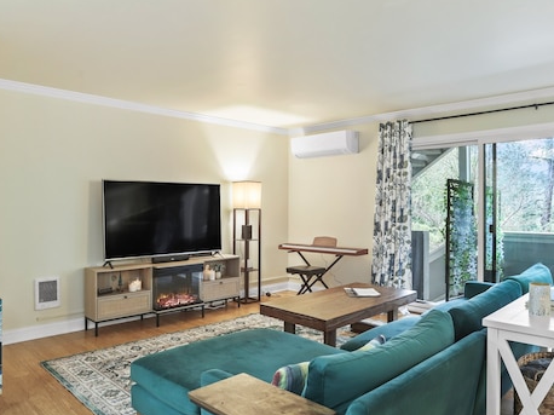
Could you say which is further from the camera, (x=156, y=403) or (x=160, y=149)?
(x=160, y=149)

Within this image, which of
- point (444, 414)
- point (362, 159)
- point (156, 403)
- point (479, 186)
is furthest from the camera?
point (362, 159)

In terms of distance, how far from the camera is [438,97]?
4.48 m

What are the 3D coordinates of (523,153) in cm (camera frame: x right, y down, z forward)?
(254, -56, 430)

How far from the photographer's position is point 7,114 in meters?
4.08

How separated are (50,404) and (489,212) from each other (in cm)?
428

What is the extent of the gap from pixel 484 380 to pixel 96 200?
3.97 m

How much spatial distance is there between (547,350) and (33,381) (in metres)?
3.62

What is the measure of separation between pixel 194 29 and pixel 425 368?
7.92 ft

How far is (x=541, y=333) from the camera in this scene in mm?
1867

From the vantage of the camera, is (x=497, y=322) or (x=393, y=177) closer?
(x=497, y=322)

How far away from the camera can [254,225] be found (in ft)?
19.5

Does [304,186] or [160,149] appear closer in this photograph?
[160,149]

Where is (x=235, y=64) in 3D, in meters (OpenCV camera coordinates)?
(-0.34, -1.17, 3.50)

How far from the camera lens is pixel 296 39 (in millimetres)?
2958

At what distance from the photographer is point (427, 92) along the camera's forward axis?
14.1 feet

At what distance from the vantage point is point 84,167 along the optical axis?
4535 mm

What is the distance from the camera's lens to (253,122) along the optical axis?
5881mm

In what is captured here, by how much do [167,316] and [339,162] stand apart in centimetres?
294

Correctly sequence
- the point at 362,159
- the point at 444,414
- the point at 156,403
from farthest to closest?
the point at 362,159, the point at 156,403, the point at 444,414

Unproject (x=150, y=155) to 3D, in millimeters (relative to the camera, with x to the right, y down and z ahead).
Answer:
(-1454, -604, 5011)

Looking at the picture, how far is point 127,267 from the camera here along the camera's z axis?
4.50 m

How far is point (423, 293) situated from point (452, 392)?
11.5 feet
